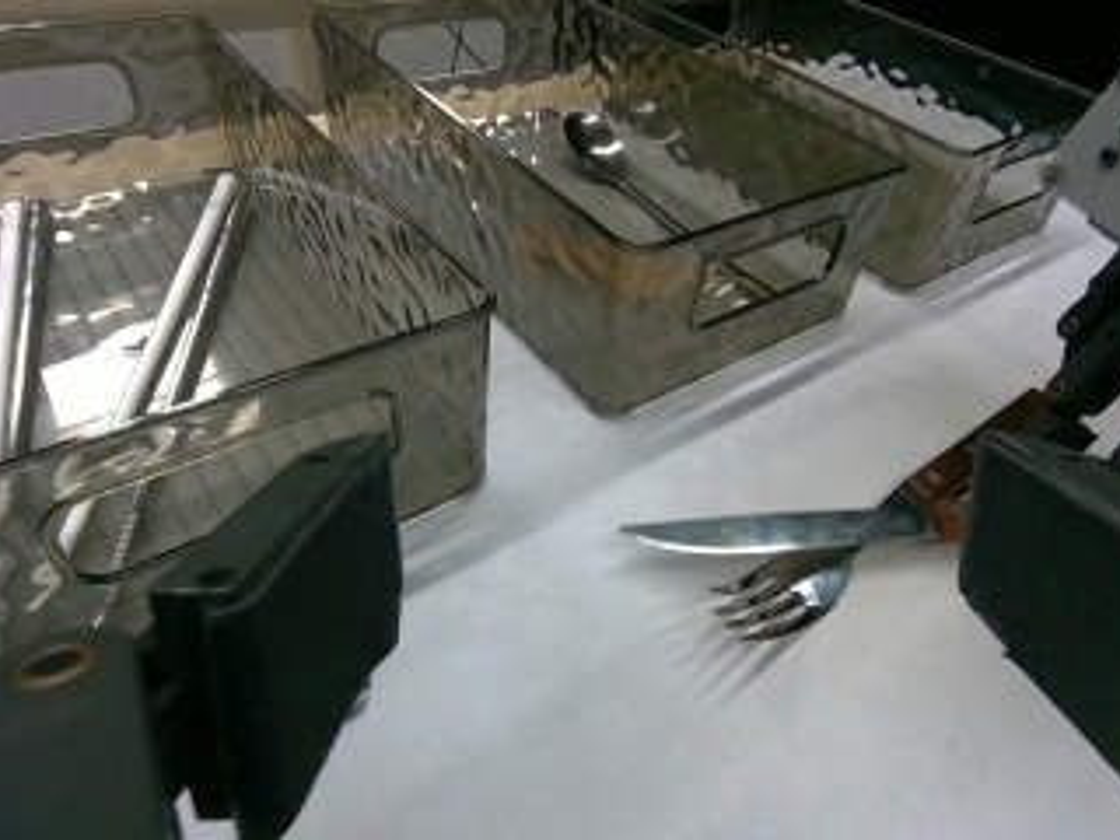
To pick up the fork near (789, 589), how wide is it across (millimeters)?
23 mm

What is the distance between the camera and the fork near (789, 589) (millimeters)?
243 mm

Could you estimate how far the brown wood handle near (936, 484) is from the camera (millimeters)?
273 mm

